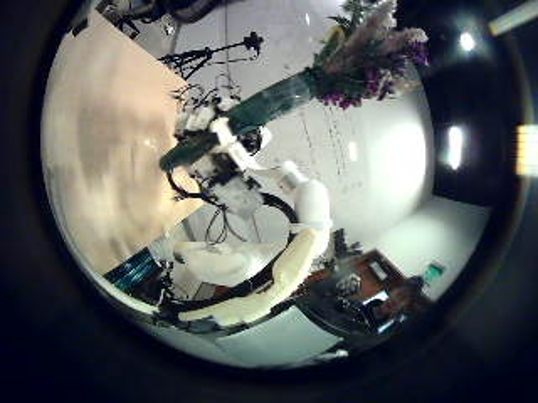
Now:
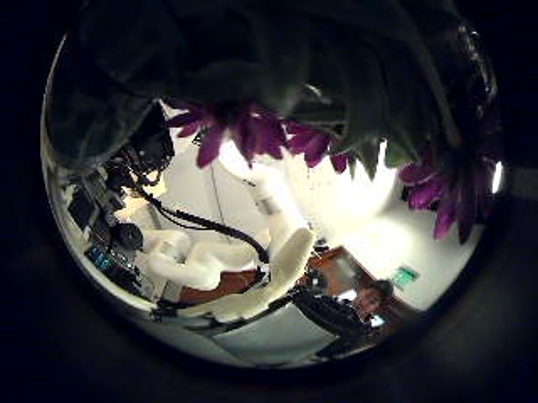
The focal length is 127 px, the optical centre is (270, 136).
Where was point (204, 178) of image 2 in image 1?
hidden
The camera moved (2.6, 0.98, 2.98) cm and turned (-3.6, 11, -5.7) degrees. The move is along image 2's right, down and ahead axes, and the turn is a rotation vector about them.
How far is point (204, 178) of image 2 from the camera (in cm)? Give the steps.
Same point in image 1: hidden, so can't triangulate
Depth ≈ 105.2 cm
